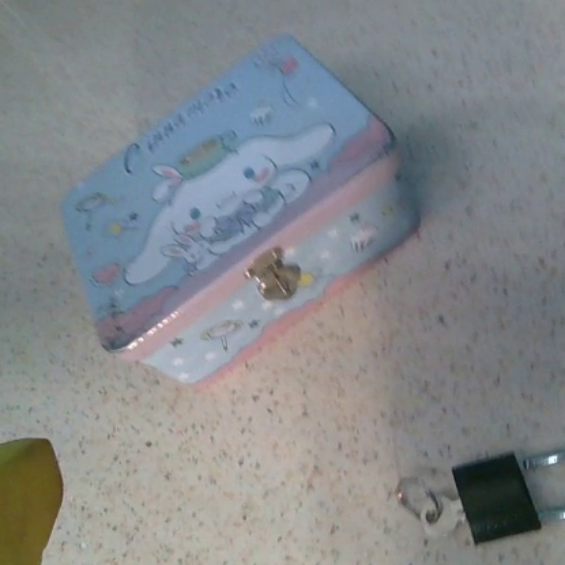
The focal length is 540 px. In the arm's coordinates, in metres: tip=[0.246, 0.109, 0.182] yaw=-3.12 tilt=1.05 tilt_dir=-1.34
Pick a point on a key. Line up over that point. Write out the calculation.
Key: at (426, 505)
Going straight down, the gripper lands at: (459, 543)
Offset right in the picture ≈ -0.013 m
Offset up in the picture ≈ 0.016 m
Picture right, in the arm's axes = (cos(yaw), sin(yaw)) = (cos(-3.12), sin(-3.12)) = (-1.000, -0.022)
Picture up, in the arm's axes = (-sin(yaw), cos(yaw)) = (0.022, -1.000)
Move = offset right · picture right + offset up · picture up = -0.013 · (-1.000, -0.022) + 0.016 · (0.022, -1.000) = (0.013, -0.016) m
New position = tip + move = (0.246, 0.109) + (0.013, -0.016) = (0.259, 0.093) m
Length of the move = √(0.013² + (-0.016)²) = 0.021 m
Lined up to begin with (within 0.02 m)? 0.021 ≥ 0.02, so no
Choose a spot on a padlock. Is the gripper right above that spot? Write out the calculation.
Padlock: at (498, 498)
Going straight down, the gripper lands at: (459, 543)
Offset right in the picture ≈ 0.020 m
Offset up in the picture ≈ 0.016 m
Picture right, in the arm's axes = (cos(yaw), sin(yaw)) = (cos(-3.12), sin(-3.12)) = (-1.000, -0.022)
Picture up, in the arm's axes = (-sin(yaw), cos(yaw)) = (0.022, -1.000)
Move = offset right · picture right + offset up · picture up = 0.020 · (-1.000, -0.022) + 0.016 · (0.022, -1.000) = (-0.020, -0.016) m
New position = tip + move = (0.246, 0.109) + (-0.020, -0.016) = (0.226, 0.093) m
Length of the move = √((-0.020)² + (-0.016)²) = 0.026 m
Lined up (within 0.02 m)? 0.026 ≥ 0.02, so no
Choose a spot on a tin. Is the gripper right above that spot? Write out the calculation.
Tin: at (240, 208)
Going straight down, the gripper lands at: (459, 543)
Offset right in the picture ≈ -0.076 m
Offset up in the picture ≈ 0.145 m
Picture right, in the arm's axes = (cos(yaw), sin(yaw)) = (cos(-3.12), sin(-3.12)) = (-1.000, -0.022)
Picture up, in the arm's axes = (-sin(yaw), cos(yaw)) = (0.022, -1.000)
Move = offset right · picture right + offset up · picture up = -0.076 · (-1.000, -0.022) + 0.145 · (0.022, -1.000) = (0.079, -0.143) m
New position = tip + move = (0.246, 0.109) + (0.079, -0.143) = (0.325, -0.034) m
Length of the move = √(0.079² + (-0.143)²) = 0.163 m
Lined up (within 0.02 m)? 0.163 ≥ 0.02, so no
